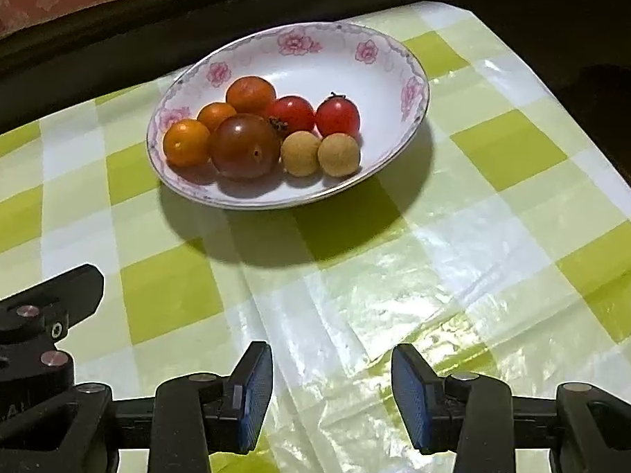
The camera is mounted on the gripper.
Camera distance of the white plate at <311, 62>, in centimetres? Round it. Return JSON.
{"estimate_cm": 37}

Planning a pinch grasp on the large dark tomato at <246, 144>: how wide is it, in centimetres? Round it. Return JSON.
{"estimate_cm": 4}

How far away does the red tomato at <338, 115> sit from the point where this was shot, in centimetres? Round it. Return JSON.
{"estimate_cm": 30}

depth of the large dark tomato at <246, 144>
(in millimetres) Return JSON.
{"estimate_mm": 287}

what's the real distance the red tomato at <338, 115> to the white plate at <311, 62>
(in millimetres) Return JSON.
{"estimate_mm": 90}

